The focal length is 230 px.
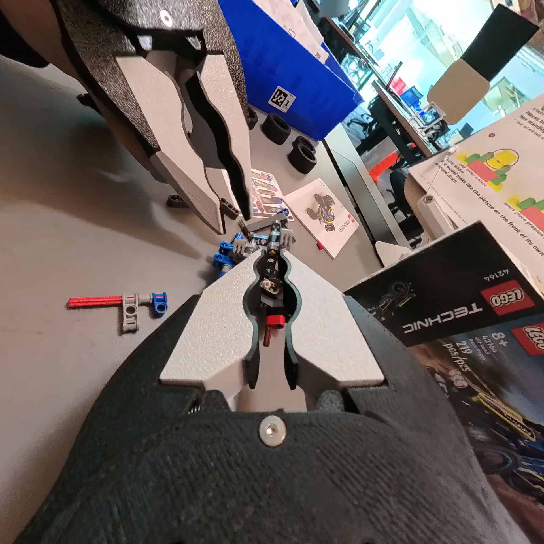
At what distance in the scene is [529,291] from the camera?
14.9 cm

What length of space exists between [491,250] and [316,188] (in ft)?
0.810

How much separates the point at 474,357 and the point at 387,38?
6450 millimetres

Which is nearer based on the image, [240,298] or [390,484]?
[390,484]

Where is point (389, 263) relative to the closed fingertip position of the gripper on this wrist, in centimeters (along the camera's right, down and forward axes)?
(19.9, 0.1, 23.5)

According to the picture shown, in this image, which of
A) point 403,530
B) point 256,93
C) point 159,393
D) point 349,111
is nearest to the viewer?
point 403,530

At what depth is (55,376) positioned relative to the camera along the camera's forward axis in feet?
0.355

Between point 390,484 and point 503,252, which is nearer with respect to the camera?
point 390,484

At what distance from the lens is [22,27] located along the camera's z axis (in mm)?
120

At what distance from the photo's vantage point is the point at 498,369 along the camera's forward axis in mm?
168

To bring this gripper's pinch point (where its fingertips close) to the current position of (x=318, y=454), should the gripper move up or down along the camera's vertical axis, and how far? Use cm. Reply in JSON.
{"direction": "down", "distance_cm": 5.1}

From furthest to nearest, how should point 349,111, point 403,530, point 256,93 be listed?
point 349,111 > point 256,93 > point 403,530

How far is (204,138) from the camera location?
0.174 metres

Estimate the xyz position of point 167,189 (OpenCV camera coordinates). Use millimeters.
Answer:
(-91, -72, 199)

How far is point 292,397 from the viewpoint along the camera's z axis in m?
0.173

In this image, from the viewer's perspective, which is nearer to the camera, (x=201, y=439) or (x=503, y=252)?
(x=201, y=439)

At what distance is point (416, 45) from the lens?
14.016ft

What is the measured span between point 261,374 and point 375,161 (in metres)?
2.913

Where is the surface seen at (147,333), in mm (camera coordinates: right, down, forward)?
(-76, 37, 139)

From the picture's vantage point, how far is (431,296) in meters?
0.187

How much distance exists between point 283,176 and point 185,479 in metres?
0.338

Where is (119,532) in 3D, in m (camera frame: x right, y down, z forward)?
(-0.025, 0.043, 0.037)

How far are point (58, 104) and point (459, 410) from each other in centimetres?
40.6

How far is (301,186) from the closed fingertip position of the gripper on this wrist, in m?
0.227

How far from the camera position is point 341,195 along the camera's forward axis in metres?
0.416

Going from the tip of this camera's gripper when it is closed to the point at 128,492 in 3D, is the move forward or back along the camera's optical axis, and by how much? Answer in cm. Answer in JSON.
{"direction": "back", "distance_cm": 11.1}

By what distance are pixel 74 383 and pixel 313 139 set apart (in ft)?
1.733
